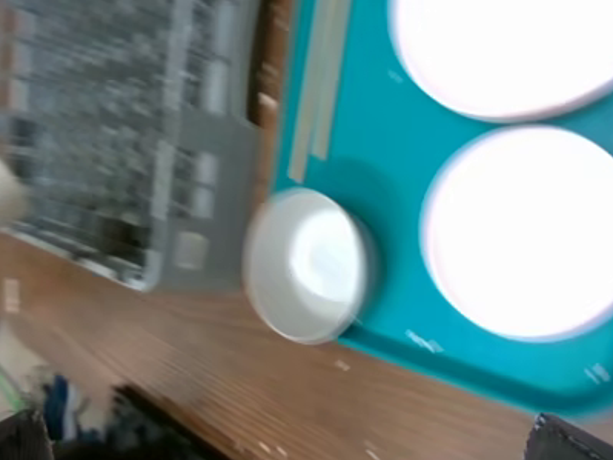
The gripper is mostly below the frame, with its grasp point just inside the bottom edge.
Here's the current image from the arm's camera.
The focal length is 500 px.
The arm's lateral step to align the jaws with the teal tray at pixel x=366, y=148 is 6.5 centimeters right.
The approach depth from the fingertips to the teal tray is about 34.2 centimeters.
